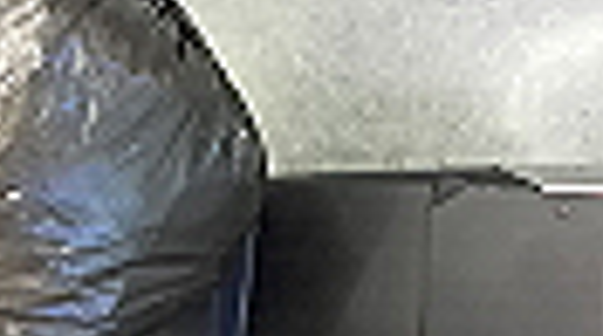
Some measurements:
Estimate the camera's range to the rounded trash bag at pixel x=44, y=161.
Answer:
~335 mm
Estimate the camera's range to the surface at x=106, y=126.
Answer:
~348 mm
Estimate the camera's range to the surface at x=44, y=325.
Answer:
~348 mm
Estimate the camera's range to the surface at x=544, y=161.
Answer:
~638 mm
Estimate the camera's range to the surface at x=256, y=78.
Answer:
~835 mm
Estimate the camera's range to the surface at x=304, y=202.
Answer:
~543 mm
